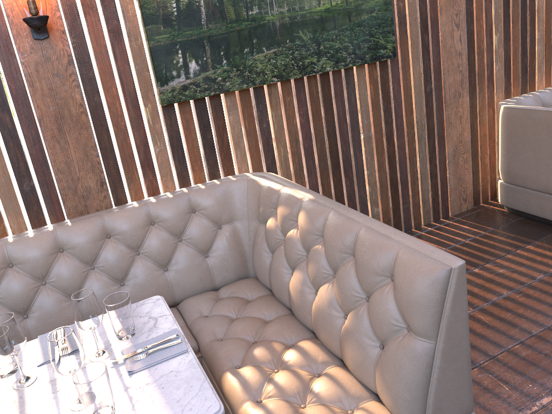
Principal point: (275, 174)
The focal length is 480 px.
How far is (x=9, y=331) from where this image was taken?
1493 mm

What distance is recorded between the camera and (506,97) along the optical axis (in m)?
3.91

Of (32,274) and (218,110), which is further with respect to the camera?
(218,110)

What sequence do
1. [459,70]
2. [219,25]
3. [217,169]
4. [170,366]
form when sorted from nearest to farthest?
[170,366] < [219,25] < [217,169] < [459,70]

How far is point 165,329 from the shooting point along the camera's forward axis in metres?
1.75

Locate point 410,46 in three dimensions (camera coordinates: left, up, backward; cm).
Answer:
(-96, 92, -341)

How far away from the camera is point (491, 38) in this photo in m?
3.71

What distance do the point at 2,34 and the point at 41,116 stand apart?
43 centimetres

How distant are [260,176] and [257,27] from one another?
2.88 feet

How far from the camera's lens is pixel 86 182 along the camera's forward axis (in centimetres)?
264

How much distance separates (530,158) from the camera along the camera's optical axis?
136 inches

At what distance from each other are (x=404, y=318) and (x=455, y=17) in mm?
2650

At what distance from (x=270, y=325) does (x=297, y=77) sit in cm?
152

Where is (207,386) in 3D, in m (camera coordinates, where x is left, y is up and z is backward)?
(0.20, -0.63, -1.42)

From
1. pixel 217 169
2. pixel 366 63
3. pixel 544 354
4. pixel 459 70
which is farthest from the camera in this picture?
pixel 459 70

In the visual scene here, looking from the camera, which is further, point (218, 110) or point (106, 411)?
point (218, 110)

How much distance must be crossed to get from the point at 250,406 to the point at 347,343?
1.46 ft

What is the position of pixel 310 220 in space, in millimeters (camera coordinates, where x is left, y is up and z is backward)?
(-159, -210, -2185)

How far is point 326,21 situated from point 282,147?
2.77ft

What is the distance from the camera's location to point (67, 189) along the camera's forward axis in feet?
8.56

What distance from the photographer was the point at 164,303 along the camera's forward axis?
6.33 feet

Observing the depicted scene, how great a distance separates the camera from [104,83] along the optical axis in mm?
2591

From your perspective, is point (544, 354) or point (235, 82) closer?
point (544, 354)
